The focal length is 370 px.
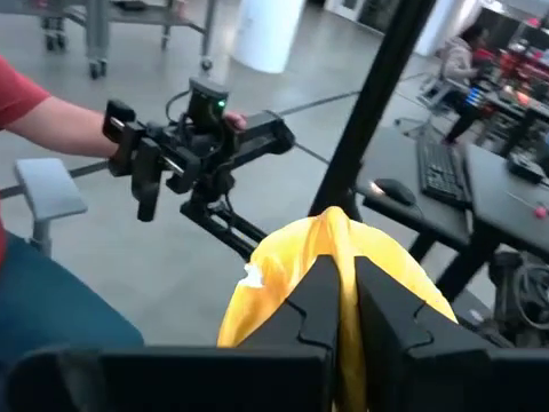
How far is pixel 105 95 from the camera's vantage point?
2.78 metres

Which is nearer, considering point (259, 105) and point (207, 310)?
point (207, 310)

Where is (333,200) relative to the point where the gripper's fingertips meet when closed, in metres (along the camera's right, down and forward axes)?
(0.075, -0.027, 0.487)

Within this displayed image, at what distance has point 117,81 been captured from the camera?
301.4cm

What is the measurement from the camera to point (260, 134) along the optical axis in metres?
0.83

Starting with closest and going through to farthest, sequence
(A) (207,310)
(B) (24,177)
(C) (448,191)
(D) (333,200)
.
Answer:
(D) (333,200) → (B) (24,177) → (C) (448,191) → (A) (207,310)

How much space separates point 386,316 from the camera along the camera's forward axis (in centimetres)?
6.8

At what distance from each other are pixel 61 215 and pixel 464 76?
13.450ft

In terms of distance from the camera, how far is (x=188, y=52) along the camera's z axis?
407.5cm

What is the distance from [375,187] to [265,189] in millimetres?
1480

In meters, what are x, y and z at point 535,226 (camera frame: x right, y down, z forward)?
(0.714, 0.055, 0.955)

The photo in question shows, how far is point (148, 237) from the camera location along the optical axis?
181.5 centimetres

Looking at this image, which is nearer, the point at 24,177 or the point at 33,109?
the point at 33,109

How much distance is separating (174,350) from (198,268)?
1766mm

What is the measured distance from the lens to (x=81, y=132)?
2.347 ft

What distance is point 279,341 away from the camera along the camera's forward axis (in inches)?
2.37

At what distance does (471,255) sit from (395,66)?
2.363 feet

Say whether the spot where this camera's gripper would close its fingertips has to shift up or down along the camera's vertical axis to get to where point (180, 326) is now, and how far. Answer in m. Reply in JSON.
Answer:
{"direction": "down", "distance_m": 0.453}

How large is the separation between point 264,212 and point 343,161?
171.7 centimetres

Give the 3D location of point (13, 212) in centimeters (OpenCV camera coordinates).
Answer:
(-110.8, 2.7, 168.3)

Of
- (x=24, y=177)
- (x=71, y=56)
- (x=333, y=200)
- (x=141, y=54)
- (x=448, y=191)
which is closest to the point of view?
(x=333, y=200)

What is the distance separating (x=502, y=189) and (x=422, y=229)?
0.36 m

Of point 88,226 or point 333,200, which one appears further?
point 88,226

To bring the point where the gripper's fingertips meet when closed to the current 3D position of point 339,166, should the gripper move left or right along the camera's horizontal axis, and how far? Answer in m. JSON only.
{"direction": "right", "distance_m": 0.078}

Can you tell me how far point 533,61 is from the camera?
359.2cm

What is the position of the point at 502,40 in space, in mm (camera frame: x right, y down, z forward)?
(2598, -1886, 4015)

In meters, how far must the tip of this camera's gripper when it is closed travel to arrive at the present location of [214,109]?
0.56
